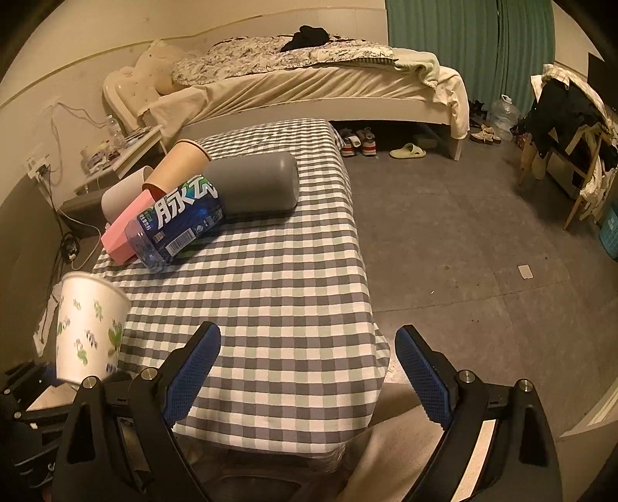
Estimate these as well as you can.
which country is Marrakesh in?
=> Morocco
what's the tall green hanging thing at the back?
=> a curtain
If I'm looking through this camera, how far away is point (345, 87) (inches)? Reply in plain English.
=> Estimated at 38.9 in.
I'm checking: the blue-labelled plastic bottle at (178, 224) further than 21 in from the camera? Reply YES or NO.
=> NO.
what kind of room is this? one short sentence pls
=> It's a bedroom.
What's the range from the camera to point (236, 189) (inches)? Reply in plain English.
=> 9.4 in or so.
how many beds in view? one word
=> One
